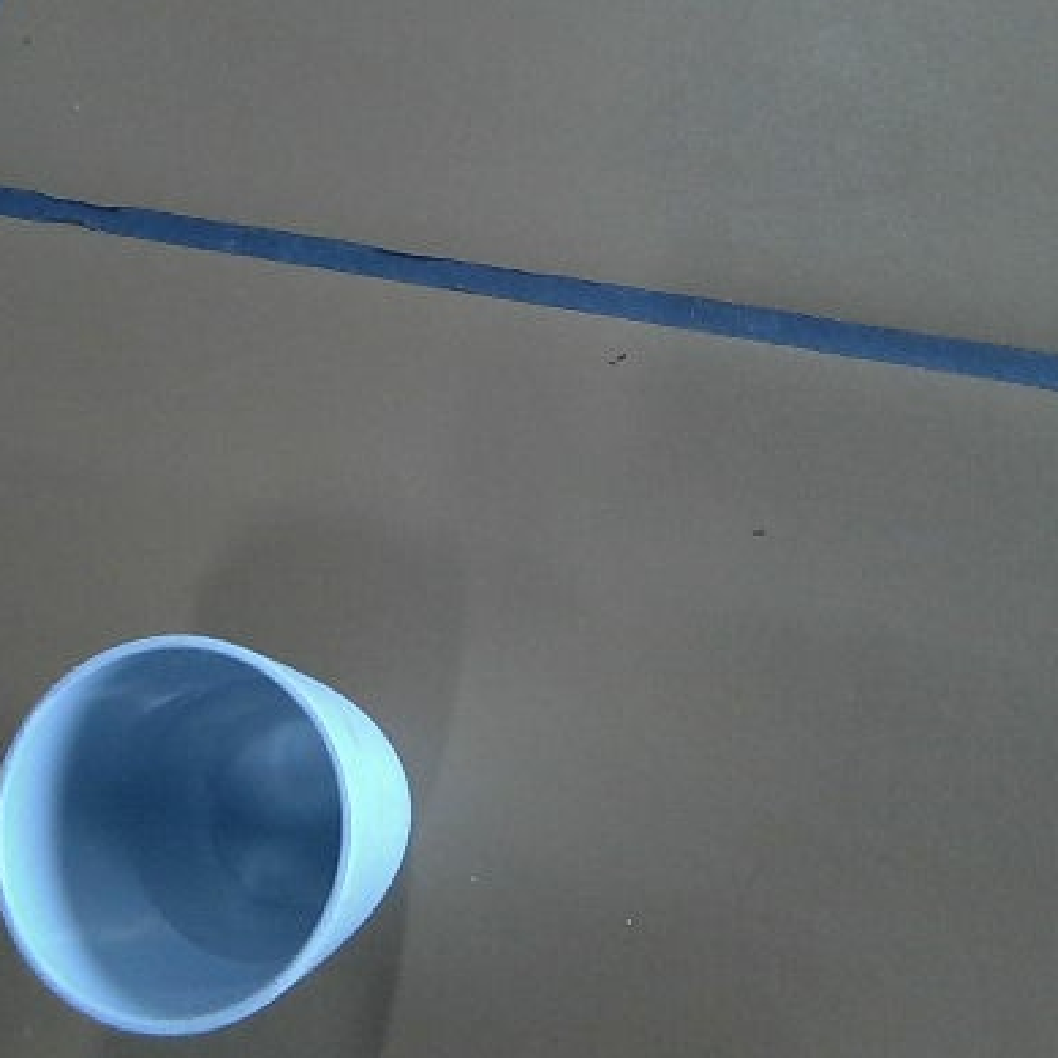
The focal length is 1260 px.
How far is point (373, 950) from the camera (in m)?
0.345
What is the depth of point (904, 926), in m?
0.322
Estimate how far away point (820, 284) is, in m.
0.359
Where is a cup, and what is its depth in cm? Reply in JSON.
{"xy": [202, 809], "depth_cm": 34.3}
